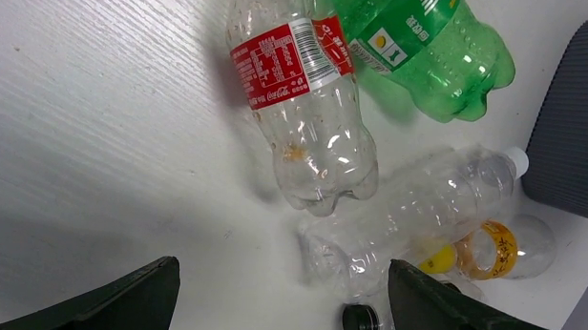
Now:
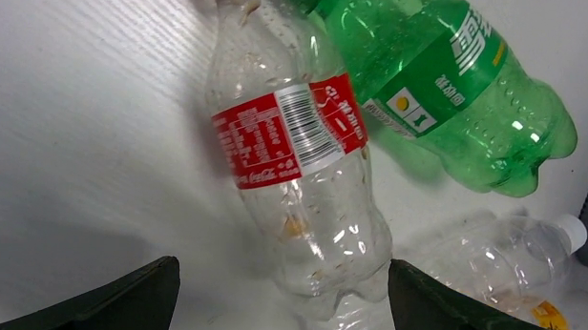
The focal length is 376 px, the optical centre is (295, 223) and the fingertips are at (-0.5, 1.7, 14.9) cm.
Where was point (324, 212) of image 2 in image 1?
[326, 121]
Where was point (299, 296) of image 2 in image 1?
[305, 200]
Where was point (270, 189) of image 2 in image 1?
[284, 104]
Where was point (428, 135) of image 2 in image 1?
[400, 69]
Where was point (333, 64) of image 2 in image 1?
[326, 8]
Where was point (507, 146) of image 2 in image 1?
[461, 75]
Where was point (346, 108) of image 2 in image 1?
[338, 42]
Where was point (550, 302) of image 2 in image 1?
[502, 225]
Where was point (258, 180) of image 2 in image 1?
[274, 97]
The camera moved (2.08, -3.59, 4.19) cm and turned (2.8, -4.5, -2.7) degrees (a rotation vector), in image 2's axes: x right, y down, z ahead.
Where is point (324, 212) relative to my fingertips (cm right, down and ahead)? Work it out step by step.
Same point in image 1: (326, 121)
Lens distortion: small
With the camera's turn undone = (326, 121) rotated by (-2.8, 4.5, 2.7) degrees = (360, 142)
Disparity in y = 142 - 212 = -70 px
Pixels from centre = 142 - 223 = -81 px
Depth = (focal length × move down - pixels from centre × move ahead) / disparity = (376 × (-3.59) - (-81) × 4.19) / (-70) = (-1349.84 - (-339.39)) / (-70) = -1010.45 / (-70) = 14.4 cm
Right of the camera = (x - centre x) × depth / focal length = (324 - 295) × 14.4 / 376 = 1.1 cm
Down from the camera = (y - centre y) × depth / focal length = (212 - 223) × 14.4 / 376 = -0.4 cm
From the fingertips = (right, down, depth) - fingertips = (1.1, -0.4, 14.4) - (-0.5, 1.7, 14.9) = (1.6, -2.1, -0.5) cm
Would closing now pinch that exact spot? maybe
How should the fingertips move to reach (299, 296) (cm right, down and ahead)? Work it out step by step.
Same point in image 1: (305, 200)
Lens distortion: small
With the camera's turn undone = (305, 200) rotated by (-2.8, 4.5, 2.7) degrees = (335, 220)
Disparity in y = 220 - 296 = -76 px
Pixels from centre = 220 - 223 = -3 px
Depth = (focal length × move down - pixels from centre × move ahead) / disparity = (376 × (-3.59) - (-3) × 4.19) / (-76) = (-1349.84 - (-12.57)) / (-76) = -1337.27 / (-76) = 17.6 cm
Right of the camera = (x - centre x) × depth / focal length = (299 - 295) × 17.6 / 376 = 0.2 cm
Down from the camera = (y - centre y) × depth / focal length = (296 - 223) × 17.6 / 376 = 3.4 cm
From the fingertips = (right, down, depth) - fingertips = (0.2, 3.4, 17.6) - (-0.5, 1.7, 14.9) = (0.7, 1.7, 2.7) cm
Would closing now pinch that exact spot? no
